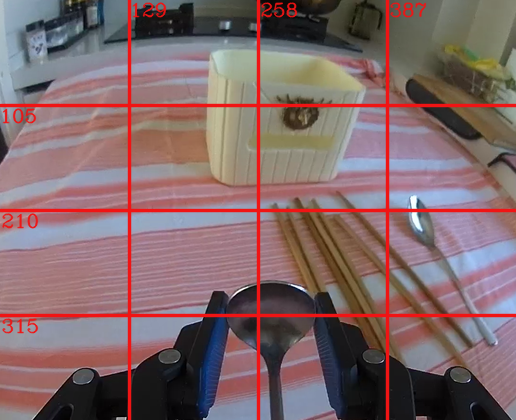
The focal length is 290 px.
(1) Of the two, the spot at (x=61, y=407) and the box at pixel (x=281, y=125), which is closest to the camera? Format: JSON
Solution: {"estimate": "spot at (x=61, y=407)"}
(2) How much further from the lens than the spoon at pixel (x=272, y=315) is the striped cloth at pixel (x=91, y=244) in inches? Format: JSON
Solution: {"estimate_in": 5.7}
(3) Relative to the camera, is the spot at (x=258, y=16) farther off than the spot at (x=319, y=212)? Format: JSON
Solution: {"estimate": true}
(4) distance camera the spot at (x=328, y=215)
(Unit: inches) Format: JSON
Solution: {"estimate_in": 12.5}
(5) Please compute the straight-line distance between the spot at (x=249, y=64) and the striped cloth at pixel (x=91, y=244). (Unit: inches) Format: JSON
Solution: {"estimate_in": 11.1}
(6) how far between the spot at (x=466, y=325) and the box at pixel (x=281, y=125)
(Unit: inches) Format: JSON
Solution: {"estimate_in": 11.1}
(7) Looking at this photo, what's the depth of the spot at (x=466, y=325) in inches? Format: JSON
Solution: {"estimate_in": 9.0}
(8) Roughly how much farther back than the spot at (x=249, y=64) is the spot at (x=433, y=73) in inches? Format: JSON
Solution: {"estimate_in": 19.7}
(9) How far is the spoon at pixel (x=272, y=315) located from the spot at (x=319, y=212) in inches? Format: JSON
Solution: {"estimate_in": 8.8}
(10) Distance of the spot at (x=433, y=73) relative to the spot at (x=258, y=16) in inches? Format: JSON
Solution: {"estimate_in": 28.8}
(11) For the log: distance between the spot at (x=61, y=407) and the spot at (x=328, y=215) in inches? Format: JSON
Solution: {"estimate_in": 11.9}
